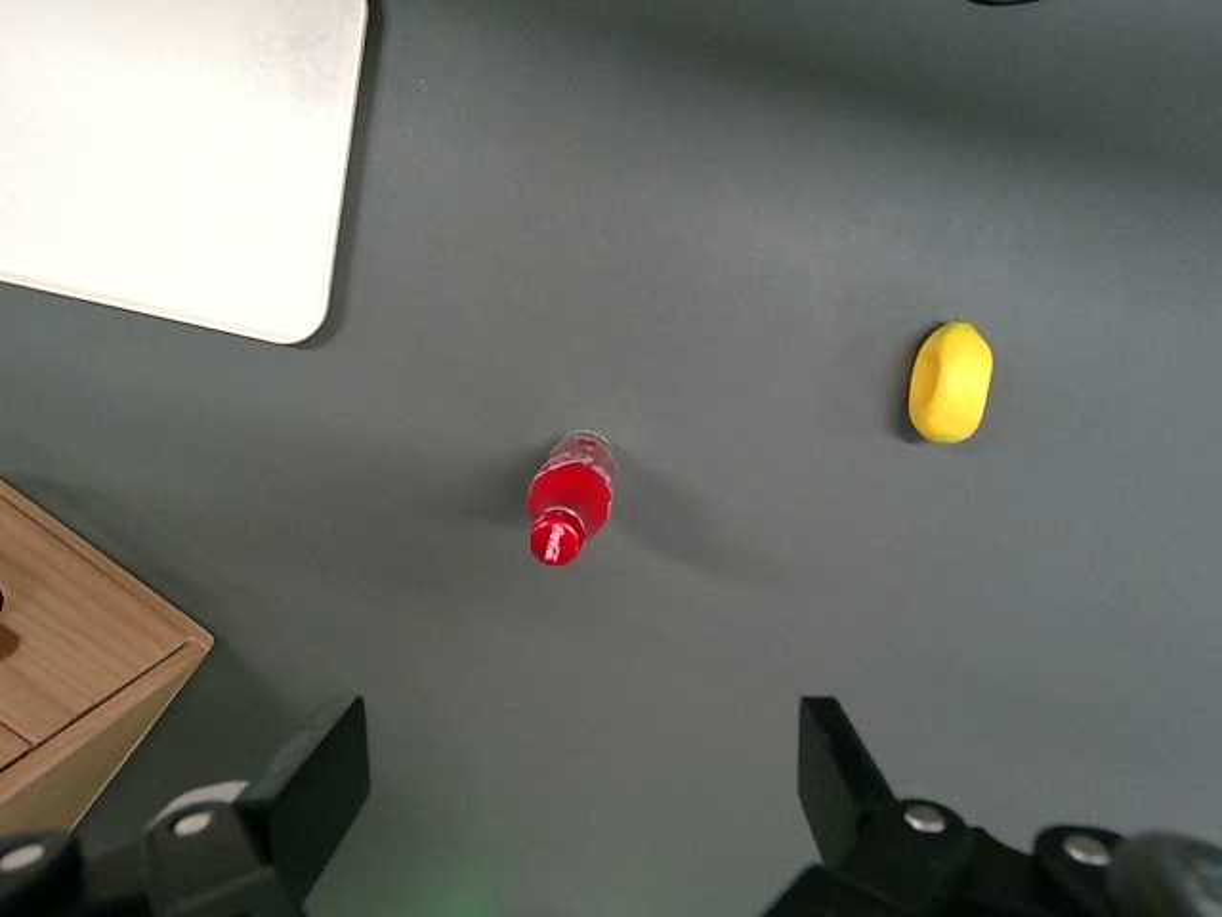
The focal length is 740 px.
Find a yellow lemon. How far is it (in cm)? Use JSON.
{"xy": [951, 379], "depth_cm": 50.4}
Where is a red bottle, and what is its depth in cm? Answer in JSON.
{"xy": [569, 503], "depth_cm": 42.1}
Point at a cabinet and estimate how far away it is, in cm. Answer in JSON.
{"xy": [88, 648], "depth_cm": 51.8}
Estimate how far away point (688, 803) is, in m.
0.632
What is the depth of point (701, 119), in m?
0.517
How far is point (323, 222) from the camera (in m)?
0.538
